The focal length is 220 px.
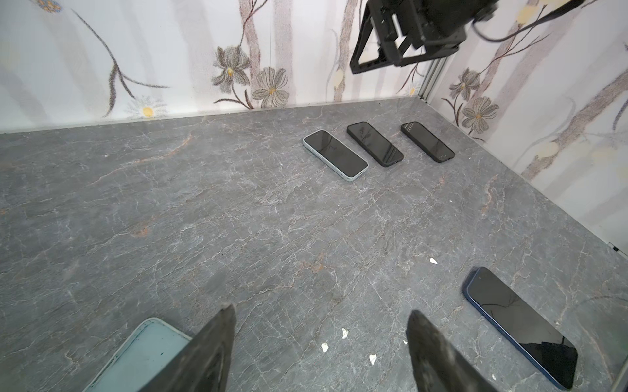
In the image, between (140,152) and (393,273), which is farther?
(140,152)

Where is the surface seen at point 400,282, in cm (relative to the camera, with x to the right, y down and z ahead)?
(12.1, 12.7, 33.3)

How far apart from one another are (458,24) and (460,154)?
0.446 m

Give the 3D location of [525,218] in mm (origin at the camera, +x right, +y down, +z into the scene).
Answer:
(445, 52, 476)

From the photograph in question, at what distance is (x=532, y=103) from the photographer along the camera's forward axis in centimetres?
59.6

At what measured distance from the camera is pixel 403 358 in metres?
0.271

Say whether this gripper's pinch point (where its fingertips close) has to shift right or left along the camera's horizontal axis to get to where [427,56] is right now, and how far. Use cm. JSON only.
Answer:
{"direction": "right", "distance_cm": 12.7}

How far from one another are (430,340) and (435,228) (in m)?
0.383

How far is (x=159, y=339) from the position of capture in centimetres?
24.0

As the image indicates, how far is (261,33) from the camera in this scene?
49.9 cm

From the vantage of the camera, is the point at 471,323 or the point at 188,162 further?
the point at 188,162

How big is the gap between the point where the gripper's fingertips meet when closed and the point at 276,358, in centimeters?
20.5

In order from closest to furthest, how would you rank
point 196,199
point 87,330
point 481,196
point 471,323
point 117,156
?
1. point 87,330
2. point 471,323
3. point 196,199
4. point 117,156
5. point 481,196

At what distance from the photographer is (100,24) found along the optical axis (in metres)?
0.380

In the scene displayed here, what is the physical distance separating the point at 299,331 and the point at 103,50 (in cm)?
56.6

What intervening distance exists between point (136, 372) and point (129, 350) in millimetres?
24

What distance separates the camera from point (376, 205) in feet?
1.390

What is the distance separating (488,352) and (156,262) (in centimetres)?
45.5

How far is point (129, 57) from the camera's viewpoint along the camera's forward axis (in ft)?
1.386

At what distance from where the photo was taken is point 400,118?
66.8cm

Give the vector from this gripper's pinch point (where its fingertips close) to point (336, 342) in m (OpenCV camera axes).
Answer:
(0.020, 0.121, 0.175)

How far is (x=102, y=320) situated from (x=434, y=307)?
41.5cm

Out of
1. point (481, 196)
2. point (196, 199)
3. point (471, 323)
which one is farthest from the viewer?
point (481, 196)

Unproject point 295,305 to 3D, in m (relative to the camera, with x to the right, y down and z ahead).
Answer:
(-0.034, 0.137, 0.287)

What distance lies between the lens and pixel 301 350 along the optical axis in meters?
0.258

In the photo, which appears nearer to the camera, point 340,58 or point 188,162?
point 188,162

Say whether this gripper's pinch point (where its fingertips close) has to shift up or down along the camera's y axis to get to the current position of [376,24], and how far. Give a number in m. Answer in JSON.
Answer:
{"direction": "up", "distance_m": 0.222}
